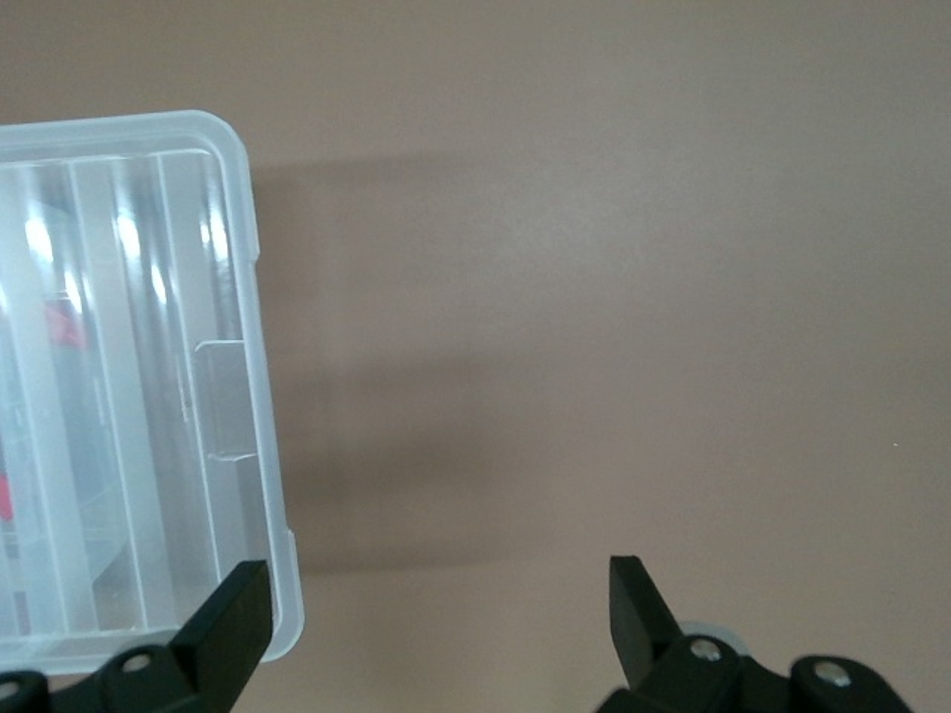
Seen from the wrist camera, the box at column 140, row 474 is offset from the fingertips by 9.3 inches to the left.
The gripper's remaining advance to be level with the box is 9.9 inches.
